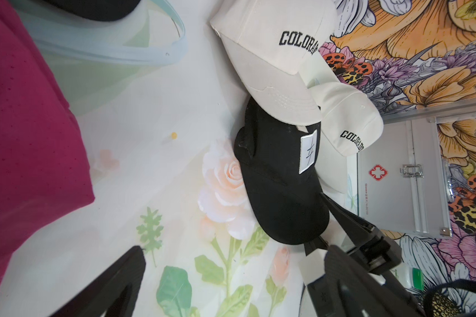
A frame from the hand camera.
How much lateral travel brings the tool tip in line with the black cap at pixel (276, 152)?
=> right: 4.8 cm
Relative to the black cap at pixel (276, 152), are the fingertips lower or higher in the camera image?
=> lower
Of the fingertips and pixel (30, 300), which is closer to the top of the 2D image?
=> the fingertips
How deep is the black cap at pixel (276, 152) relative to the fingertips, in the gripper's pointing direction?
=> 13.8 cm
